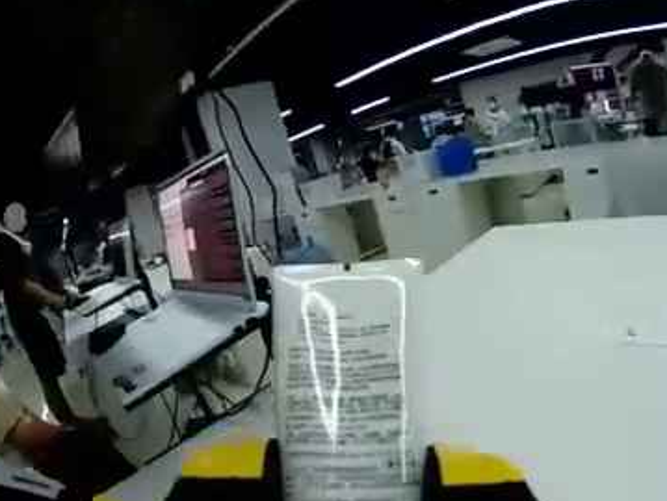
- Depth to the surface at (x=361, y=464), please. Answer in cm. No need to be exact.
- 10 centimetres
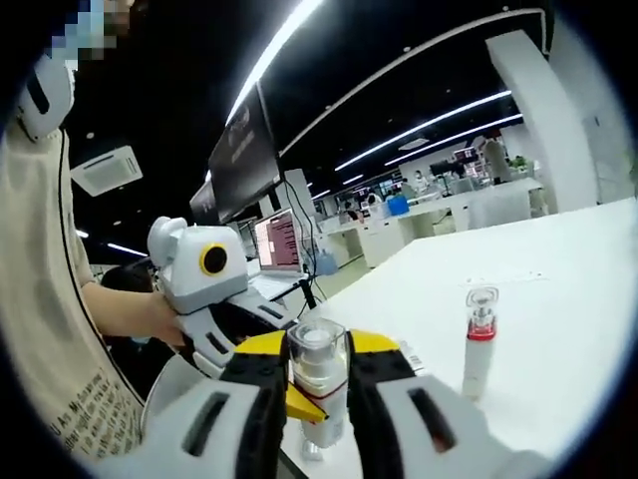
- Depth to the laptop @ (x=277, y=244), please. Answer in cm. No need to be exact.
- 79 centimetres
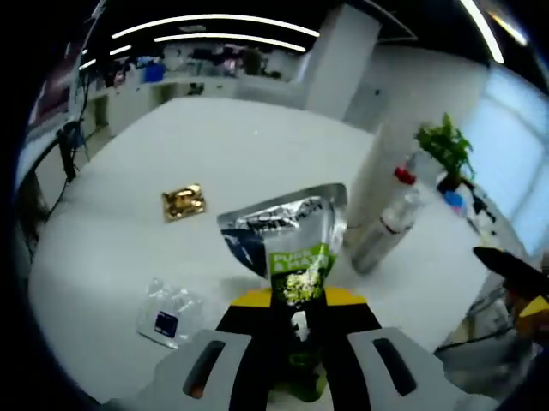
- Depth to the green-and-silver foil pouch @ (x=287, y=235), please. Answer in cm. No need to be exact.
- 11 centimetres
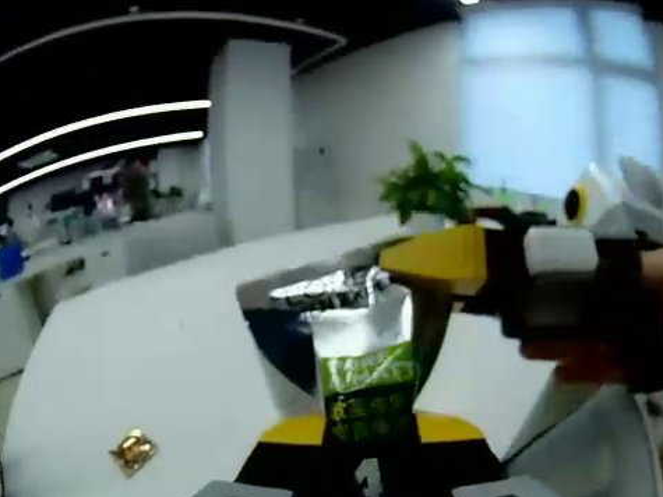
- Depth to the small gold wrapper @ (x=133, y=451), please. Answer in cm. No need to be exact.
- 25 centimetres
